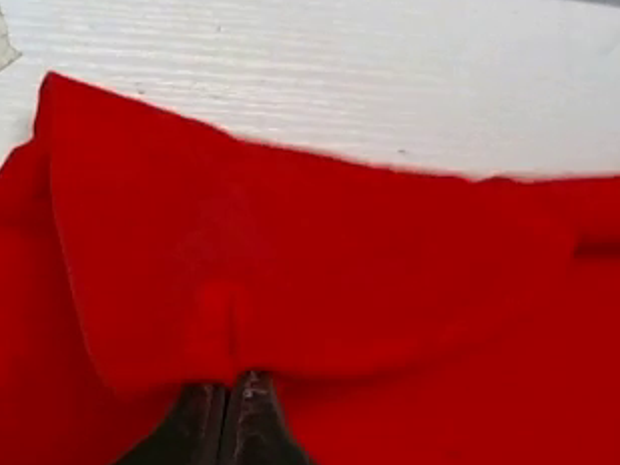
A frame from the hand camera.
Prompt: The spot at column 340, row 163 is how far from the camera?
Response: Close to 28.7 centimetres.

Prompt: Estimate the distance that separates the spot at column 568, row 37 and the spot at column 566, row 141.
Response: About 4.6 centimetres.

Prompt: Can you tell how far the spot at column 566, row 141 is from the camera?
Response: I'd estimate 32.0 centimetres.

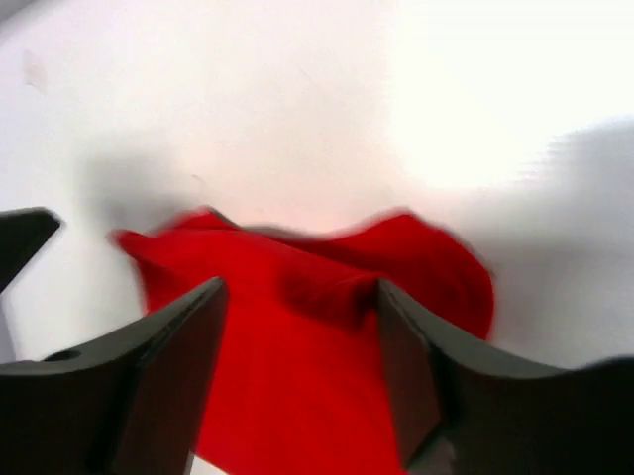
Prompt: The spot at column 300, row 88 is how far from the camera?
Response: Close to 21.4 centimetres.

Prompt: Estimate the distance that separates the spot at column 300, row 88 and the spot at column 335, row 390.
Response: About 17.6 centimetres.

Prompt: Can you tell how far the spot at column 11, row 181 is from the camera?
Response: I'd estimate 46.1 centimetres.

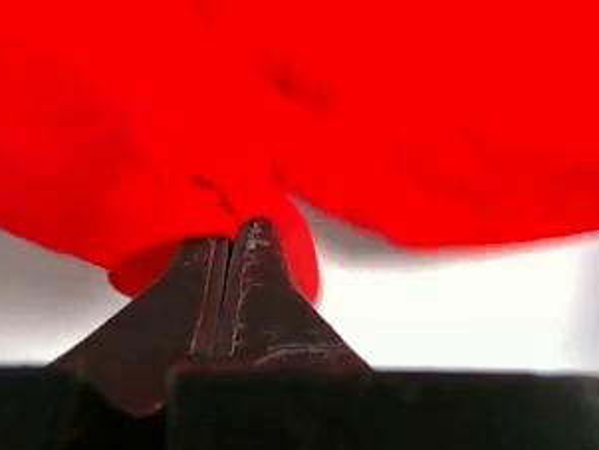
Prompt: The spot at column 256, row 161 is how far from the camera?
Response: Close to 40.4 centimetres.

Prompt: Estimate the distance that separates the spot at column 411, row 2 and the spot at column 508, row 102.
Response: About 7.9 centimetres.

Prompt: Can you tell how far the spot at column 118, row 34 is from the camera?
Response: I'd estimate 35.8 centimetres.

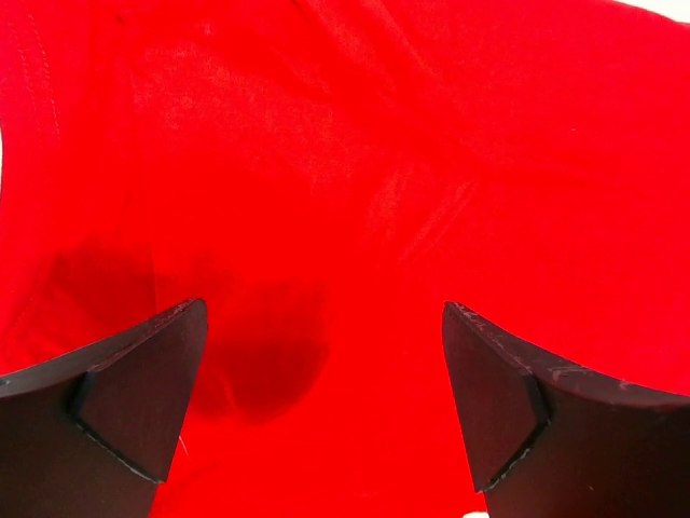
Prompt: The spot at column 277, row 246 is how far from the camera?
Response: Close to 22.2 centimetres.

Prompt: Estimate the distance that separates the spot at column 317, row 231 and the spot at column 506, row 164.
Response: About 12.4 centimetres.

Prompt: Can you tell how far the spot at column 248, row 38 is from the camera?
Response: I'd estimate 19.5 centimetres.

